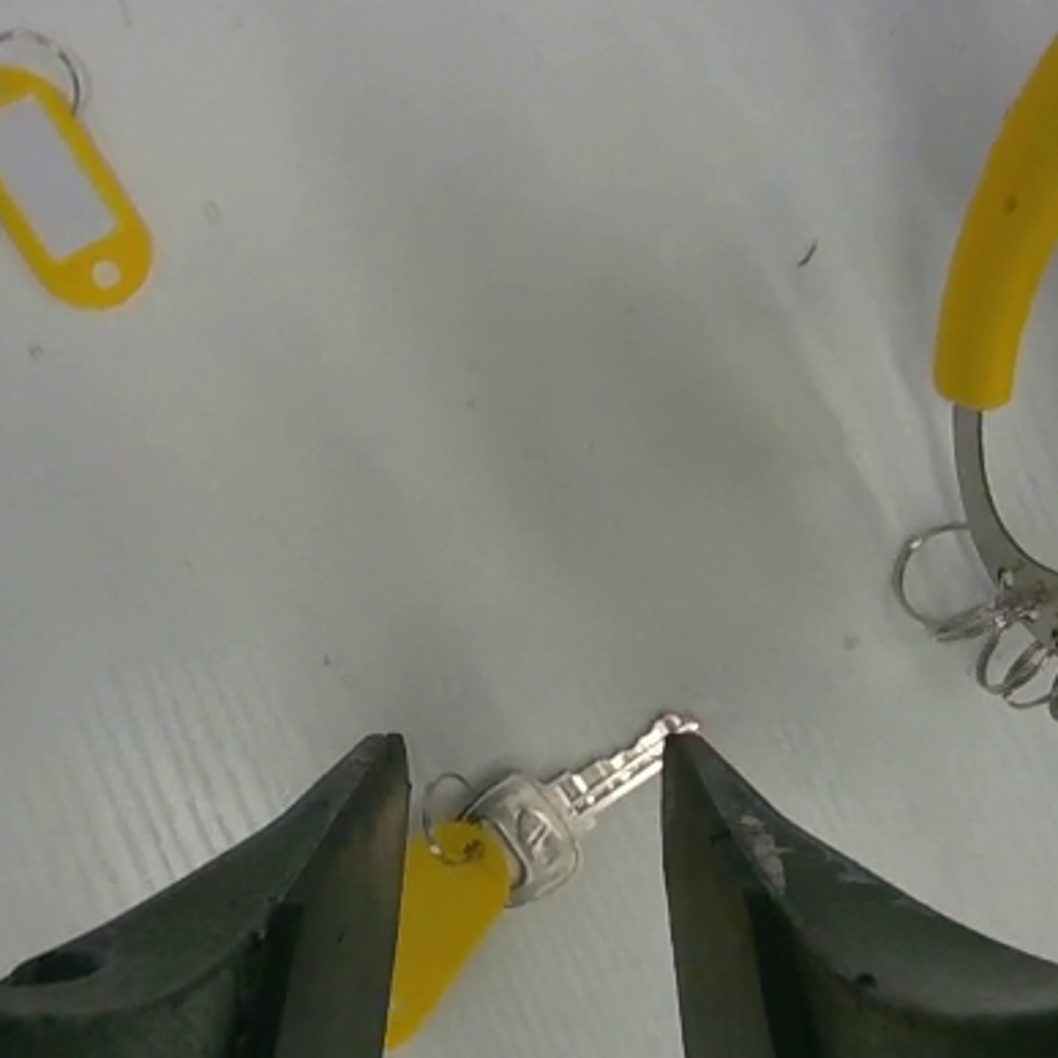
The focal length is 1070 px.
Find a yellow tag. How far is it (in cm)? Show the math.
Pixel: (66, 211)
Endpoints: (1, 218), (100, 154)
Size in the image = sqrt((100 - 1)**2 + (218 - 154)**2) = 118 px
Real size ~ 2.2 cm
Distance = focal length * real size / size in the image = 1070 * 2.2 / 118 = 19.9 cm
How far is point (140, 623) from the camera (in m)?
0.199
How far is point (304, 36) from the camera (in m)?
0.211
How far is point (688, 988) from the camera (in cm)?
11.9
